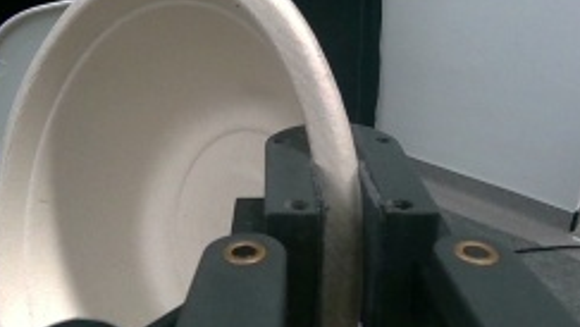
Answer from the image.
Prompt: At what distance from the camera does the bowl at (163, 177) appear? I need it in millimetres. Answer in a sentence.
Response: The bowl at (163, 177) sits 195 mm from the camera.

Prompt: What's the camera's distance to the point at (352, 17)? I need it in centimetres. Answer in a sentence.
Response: Along the camera's viewing axis, the point at (352, 17) is 139.0 cm out.

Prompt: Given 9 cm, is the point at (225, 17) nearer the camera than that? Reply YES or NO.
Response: NO.

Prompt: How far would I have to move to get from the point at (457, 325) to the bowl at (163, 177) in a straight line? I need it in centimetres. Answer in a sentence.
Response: The segment joining the point at (457, 325) and the bowl at (163, 177) has a length of 14.9 cm.

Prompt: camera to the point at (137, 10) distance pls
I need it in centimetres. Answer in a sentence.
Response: Seen from the camera, the point at (137, 10) lies at a depth of 16.6 cm.

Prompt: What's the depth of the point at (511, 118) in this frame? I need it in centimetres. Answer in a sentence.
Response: From the viewpoint of this photo, the point at (511, 118) is 167.0 cm away.

